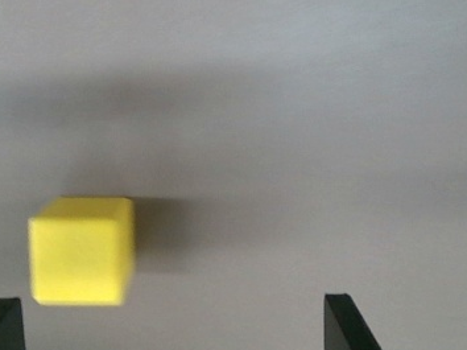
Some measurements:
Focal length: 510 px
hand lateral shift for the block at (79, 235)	5.6 centimetres left
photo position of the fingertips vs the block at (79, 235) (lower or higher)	lower
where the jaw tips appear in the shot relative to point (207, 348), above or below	above
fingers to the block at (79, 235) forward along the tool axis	10.7 centimetres
